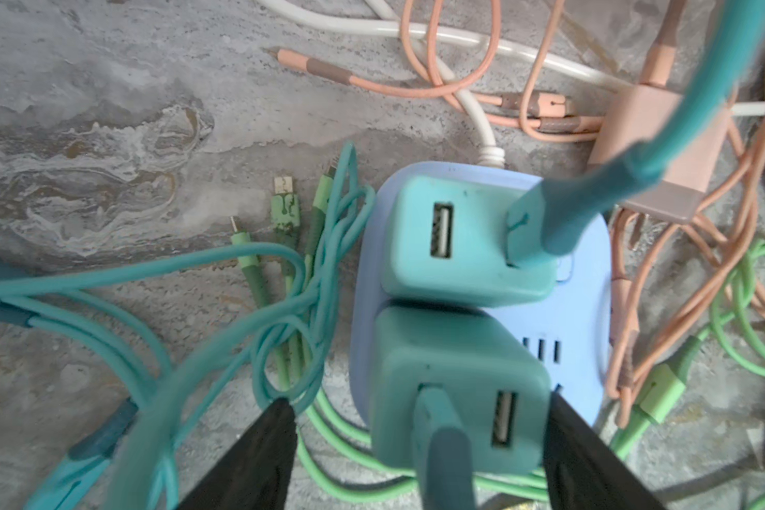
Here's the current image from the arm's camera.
Q: Facing the camera, which way do I nudge the teal plug at pixel (445, 263) so it gets nearer the white power strip at pixel (562, 326), my left or right?
A: left
Q: If someone who confuses left with right were asked to point at the object on the left here, which would they point at, the teal plug at pixel (445, 263) or the white power strip at pixel (562, 326)?
A: the white power strip
